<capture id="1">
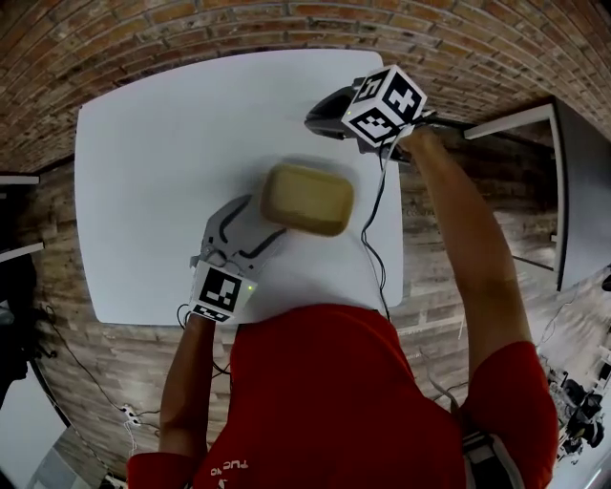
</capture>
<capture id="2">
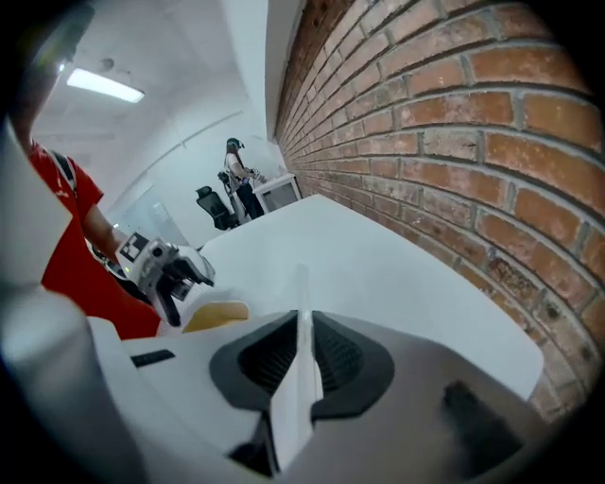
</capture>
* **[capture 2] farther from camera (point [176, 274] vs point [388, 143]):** Point [388, 143]
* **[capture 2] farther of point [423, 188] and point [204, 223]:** Point [204, 223]
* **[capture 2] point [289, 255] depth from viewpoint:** 33.6 centimeters
